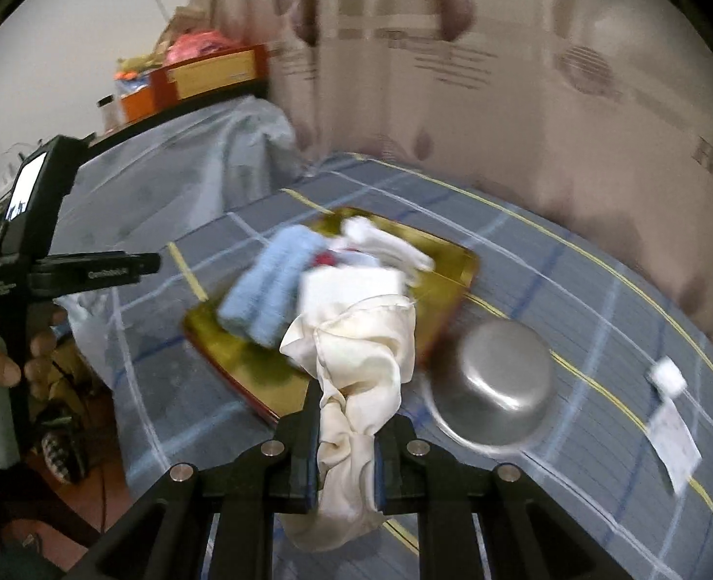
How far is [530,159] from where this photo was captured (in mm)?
395

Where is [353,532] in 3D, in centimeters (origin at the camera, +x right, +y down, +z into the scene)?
(0.0, 7.5, 7.1)

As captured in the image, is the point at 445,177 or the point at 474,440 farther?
the point at 445,177

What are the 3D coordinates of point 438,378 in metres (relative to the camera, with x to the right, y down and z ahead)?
(0.065, 0.069, 0.223)

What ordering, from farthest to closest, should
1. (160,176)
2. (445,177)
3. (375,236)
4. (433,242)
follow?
(160,176), (445,177), (433,242), (375,236)

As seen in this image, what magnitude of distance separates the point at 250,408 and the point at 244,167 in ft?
2.587

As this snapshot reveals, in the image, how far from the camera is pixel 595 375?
0.227 metres

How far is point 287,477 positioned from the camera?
66 millimetres

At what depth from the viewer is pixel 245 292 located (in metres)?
0.229

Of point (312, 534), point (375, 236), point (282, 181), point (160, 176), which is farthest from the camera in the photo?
point (282, 181)

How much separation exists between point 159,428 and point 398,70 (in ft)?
2.183

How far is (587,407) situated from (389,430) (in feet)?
0.808

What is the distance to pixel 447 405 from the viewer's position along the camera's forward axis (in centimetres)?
20.9

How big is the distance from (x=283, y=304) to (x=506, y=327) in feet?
0.601

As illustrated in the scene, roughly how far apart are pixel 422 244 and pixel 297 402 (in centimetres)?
20.9

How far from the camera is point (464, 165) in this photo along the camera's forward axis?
0.499 meters

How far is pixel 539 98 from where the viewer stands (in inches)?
12.45

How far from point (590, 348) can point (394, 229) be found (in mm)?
262

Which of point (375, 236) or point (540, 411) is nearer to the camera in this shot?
point (540, 411)

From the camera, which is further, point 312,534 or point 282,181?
point 282,181

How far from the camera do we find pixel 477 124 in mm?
430

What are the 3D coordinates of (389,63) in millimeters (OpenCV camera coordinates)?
(69, -457, 475)

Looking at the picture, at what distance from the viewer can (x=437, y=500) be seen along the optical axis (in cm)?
5.5
